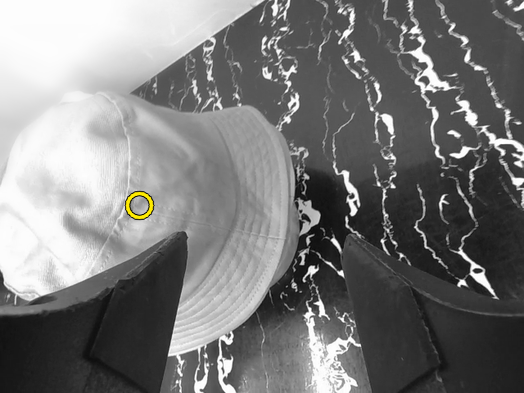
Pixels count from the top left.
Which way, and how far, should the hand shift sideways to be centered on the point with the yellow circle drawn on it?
Left: 74 mm.
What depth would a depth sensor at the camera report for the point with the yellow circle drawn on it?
193 mm.
